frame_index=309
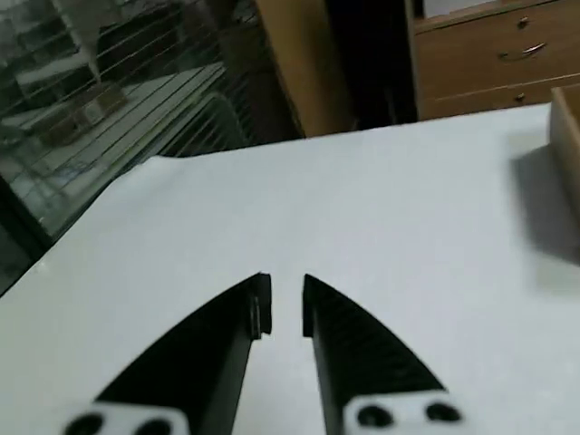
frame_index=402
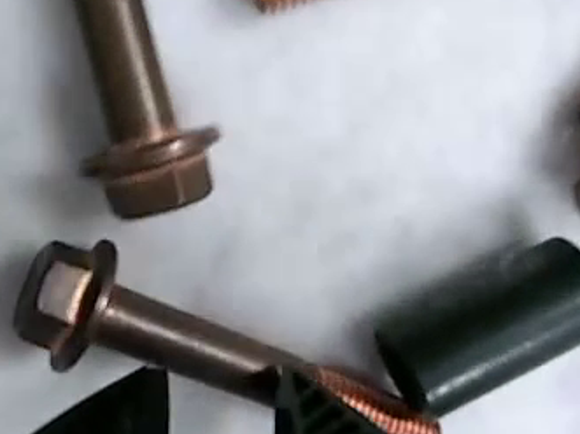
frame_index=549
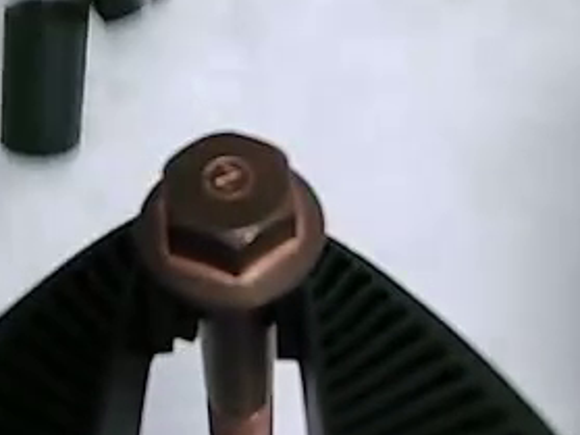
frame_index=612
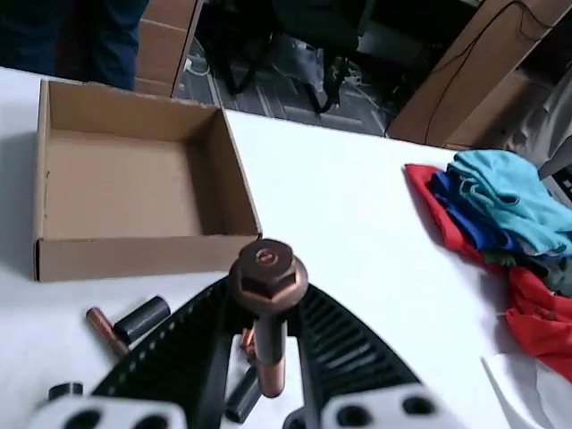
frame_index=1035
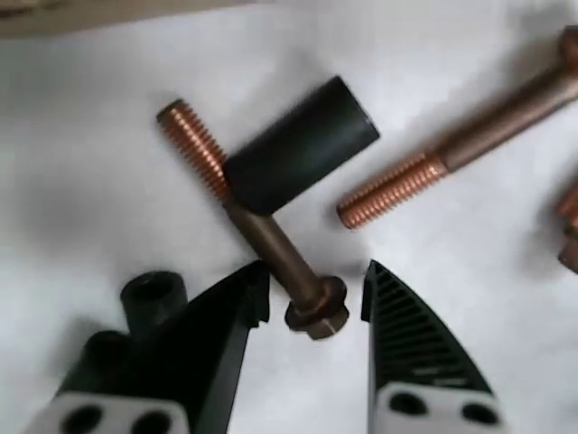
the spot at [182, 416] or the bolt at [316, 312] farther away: the bolt at [316, 312]
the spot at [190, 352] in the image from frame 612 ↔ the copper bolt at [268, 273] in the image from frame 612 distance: 0.031 meters
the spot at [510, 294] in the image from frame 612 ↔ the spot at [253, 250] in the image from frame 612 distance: 0.454 meters
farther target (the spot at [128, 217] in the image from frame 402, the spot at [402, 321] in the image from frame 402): the spot at [402, 321] in the image from frame 402
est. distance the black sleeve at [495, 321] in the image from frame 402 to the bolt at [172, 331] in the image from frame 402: 0.050 meters
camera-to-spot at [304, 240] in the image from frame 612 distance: 0.398 meters
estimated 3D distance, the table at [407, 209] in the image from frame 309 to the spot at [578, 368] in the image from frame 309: 0.161 meters
